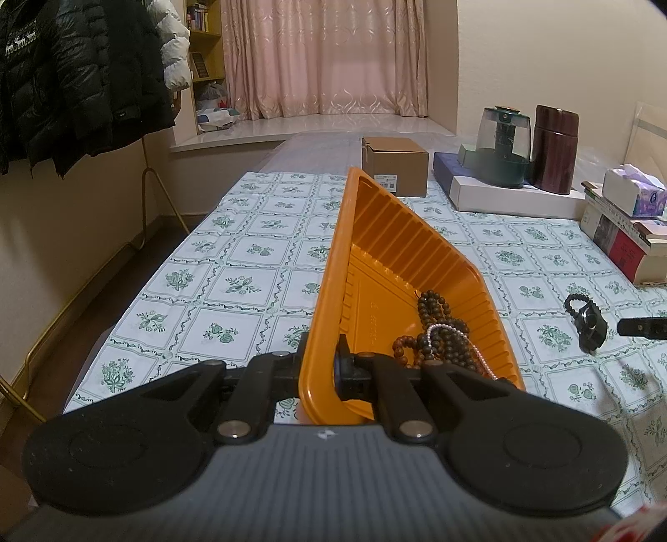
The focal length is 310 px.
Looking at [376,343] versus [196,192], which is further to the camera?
[196,192]

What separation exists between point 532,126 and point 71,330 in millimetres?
2420

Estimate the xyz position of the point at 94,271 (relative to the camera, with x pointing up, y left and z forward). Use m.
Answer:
(-0.036, 1.104, 1.176)

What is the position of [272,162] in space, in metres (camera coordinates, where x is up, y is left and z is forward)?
(0.310, 0.166, 0.906)

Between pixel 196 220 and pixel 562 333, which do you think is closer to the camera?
pixel 562 333

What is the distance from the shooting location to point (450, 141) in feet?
3.821

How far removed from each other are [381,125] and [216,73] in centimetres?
136.8

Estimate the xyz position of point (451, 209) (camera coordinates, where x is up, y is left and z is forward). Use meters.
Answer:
(0.115, -0.262, 0.612)

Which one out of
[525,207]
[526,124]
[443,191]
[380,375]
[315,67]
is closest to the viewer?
[380,375]

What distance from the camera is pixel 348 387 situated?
96 mm

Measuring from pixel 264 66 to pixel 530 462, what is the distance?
7.698ft

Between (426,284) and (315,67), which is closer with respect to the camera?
(426,284)

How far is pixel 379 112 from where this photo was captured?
200.2 centimetres

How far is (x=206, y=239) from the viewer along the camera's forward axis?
1.655 ft

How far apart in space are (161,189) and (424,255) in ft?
5.371

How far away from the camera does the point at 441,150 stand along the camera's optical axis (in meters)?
1.020

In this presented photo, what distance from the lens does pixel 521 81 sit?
1109mm

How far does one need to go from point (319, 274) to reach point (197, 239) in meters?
0.235

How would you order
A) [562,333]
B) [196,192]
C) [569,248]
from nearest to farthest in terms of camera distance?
[562,333] < [569,248] < [196,192]

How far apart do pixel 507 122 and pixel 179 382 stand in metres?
0.680

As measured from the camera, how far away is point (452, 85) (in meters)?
1.299

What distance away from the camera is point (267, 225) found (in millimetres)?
547

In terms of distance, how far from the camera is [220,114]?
1.705 meters
